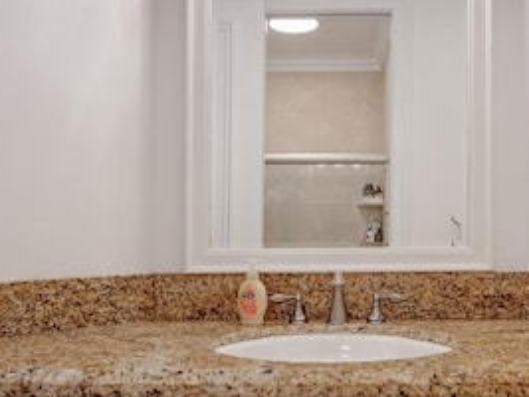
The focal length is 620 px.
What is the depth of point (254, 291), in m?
1.606
